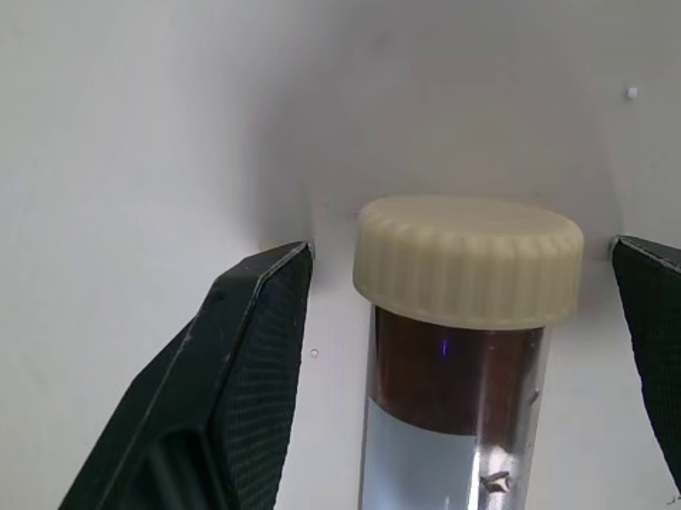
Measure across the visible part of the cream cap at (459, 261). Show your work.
Physical span: about 3.3 cm
Opposite edges: (354, 254), (580, 269)
Span in pixels = sqrt((580 - 354)^2 + (269 - 254)^2) = 226 px
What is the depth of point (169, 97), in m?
0.099
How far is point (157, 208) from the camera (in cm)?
10.5
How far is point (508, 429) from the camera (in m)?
0.084
